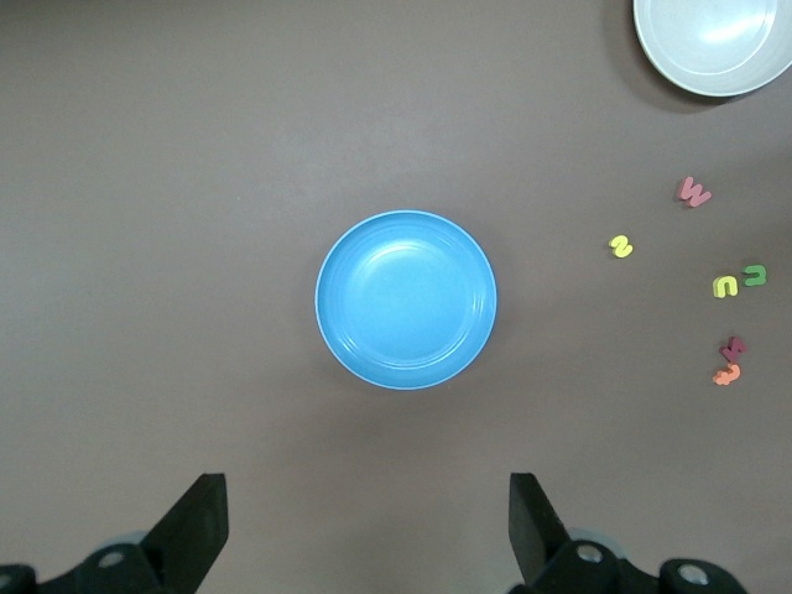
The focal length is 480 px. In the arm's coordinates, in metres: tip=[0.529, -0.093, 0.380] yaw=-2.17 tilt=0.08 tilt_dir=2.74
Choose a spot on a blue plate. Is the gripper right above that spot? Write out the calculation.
Blue plate: at (407, 300)
Going straight down, the gripper lands at: (385, 302)
Offset right in the image ≈ 0.025 m
Offset up in the image ≈ 0.002 m
Image right, in the arm's axes = (cos(yaw), sin(yaw)) = (cos(-2.17), sin(-2.17)) = (-0.564, -0.826)
Image up, in the arm's axes = (-sin(yaw), cos(yaw)) = (0.826, -0.564)
Move = offset right * image right + offset up * image up = 0.025 * (-0.564, -0.826) + 0.002 * (0.826, -0.564) = (-0.012, -0.022) m
Goal = tip + move = (0.529, -0.093) + (-0.012, -0.022) = (0.517, -0.115) m
Length of the move = sqrt((-0.012)^2 + (-0.022)^2) = 0.025 m
Lined up (within 0.02 m)? 0.025 >= 0.02, so no
